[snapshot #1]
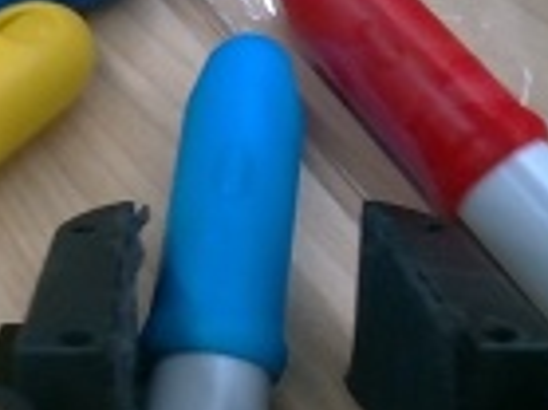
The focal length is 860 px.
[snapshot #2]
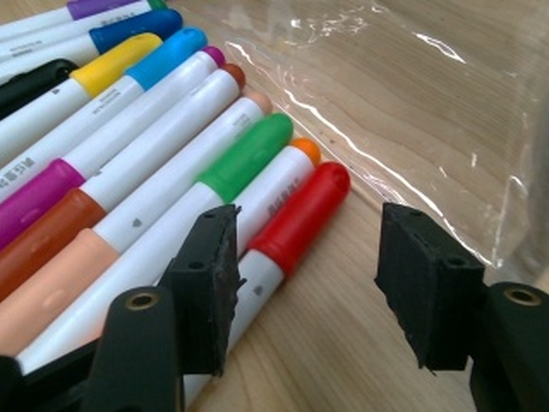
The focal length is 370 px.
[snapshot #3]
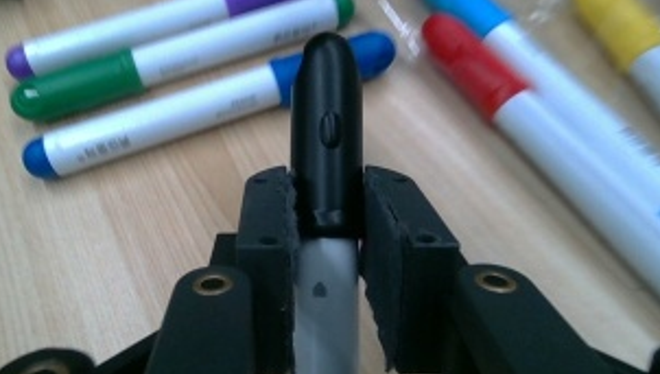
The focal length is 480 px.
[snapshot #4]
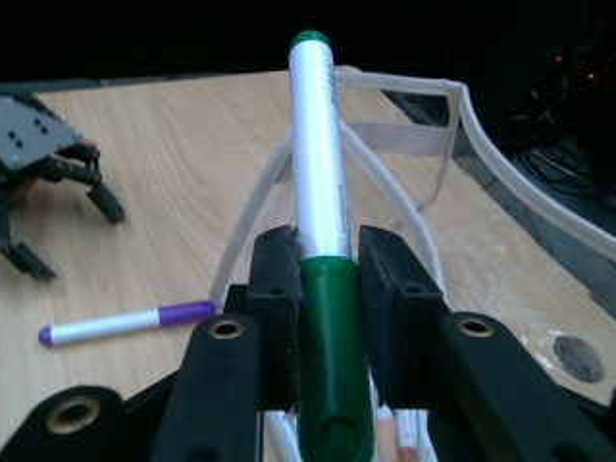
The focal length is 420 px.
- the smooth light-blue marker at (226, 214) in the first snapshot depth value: 3.6 inches
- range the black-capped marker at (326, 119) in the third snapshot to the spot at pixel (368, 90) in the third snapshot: 3.1 inches
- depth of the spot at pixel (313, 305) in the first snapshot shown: 4.5 inches
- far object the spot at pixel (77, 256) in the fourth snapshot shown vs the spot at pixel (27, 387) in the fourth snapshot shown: the spot at pixel (77, 256) in the fourth snapshot shown
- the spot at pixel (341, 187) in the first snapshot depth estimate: 4.9 inches
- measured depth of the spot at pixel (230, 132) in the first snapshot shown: 3.8 inches
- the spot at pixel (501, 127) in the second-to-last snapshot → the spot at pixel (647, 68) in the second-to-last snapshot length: 2.2 inches
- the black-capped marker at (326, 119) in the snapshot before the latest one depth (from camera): 4.1 inches
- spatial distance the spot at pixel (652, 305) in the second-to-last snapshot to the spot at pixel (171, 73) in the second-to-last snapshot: 6.7 inches
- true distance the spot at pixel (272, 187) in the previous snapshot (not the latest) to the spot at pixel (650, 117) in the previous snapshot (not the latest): 5.9 inches
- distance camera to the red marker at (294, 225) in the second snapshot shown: 5.0 inches
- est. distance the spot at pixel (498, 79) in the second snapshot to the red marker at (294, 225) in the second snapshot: 5.3 inches
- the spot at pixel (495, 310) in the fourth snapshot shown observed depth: 17.0 inches
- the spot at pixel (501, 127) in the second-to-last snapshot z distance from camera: 6.4 inches
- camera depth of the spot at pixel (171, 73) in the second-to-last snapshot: 6.9 inches
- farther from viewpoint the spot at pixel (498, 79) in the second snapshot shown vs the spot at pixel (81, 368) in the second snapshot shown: the spot at pixel (498, 79) in the second snapshot shown
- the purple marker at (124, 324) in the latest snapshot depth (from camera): 12.9 inches
